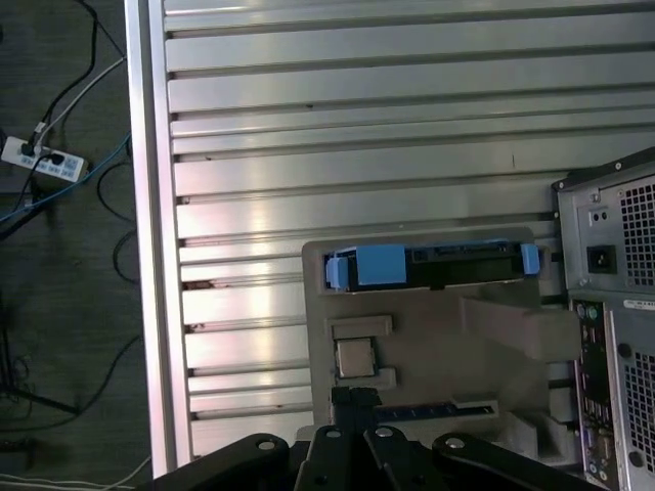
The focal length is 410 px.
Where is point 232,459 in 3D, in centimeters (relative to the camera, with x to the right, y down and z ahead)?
(-2.3, 5.2, 10.0)

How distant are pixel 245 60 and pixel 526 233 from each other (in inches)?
12.31

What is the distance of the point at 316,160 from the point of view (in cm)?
38.4

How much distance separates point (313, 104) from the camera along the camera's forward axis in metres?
0.389

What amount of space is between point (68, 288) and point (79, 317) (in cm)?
9.1

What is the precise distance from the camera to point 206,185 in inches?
14.98

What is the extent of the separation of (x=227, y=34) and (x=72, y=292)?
1.086m

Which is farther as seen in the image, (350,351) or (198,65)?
(198,65)

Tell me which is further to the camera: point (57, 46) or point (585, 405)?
point (57, 46)

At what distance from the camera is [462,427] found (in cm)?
36.5

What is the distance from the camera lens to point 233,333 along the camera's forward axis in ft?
1.230

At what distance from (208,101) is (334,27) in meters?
0.141

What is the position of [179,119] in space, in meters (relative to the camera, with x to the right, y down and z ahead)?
(-0.138, -0.125, 0.384)

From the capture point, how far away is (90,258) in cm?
119.6

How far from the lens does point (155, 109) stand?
38.1 centimetres

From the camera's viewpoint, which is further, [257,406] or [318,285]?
[257,406]

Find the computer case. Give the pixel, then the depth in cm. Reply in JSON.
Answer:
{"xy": [614, 308], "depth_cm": 31.5}

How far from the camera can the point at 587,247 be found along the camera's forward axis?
0.358 meters
